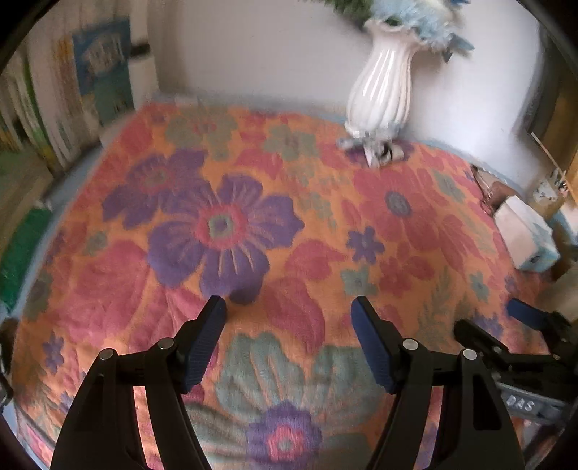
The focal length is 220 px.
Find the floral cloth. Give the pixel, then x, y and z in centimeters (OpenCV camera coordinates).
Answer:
(252, 224), at (-2.5, -1.2, 16.2)

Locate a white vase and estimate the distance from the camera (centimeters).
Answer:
(383,90), 21.5 centimeters

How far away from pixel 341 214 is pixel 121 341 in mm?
187

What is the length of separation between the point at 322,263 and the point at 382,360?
87mm

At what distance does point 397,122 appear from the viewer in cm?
23.5

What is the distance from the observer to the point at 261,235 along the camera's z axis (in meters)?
0.157

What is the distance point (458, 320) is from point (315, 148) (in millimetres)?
225

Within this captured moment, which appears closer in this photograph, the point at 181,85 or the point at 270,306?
the point at 270,306

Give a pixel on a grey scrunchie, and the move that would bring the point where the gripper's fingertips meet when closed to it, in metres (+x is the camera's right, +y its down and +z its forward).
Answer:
[375, 152], offset (0.099, -0.133, 0.088)

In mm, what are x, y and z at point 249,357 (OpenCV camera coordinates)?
(-20, 62, 107)

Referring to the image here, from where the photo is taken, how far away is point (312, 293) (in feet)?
0.445

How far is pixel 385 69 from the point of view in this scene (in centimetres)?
19.5

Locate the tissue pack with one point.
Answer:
[525, 237]

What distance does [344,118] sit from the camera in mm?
306

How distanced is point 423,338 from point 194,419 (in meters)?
0.149

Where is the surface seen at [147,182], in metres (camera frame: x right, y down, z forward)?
(-0.134, -0.057, 0.179)

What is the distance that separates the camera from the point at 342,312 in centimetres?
13.0

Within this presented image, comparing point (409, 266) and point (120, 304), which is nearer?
point (120, 304)

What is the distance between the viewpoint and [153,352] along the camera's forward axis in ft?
0.208

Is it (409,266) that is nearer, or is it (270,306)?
(270,306)

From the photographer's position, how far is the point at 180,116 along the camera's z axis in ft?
0.794
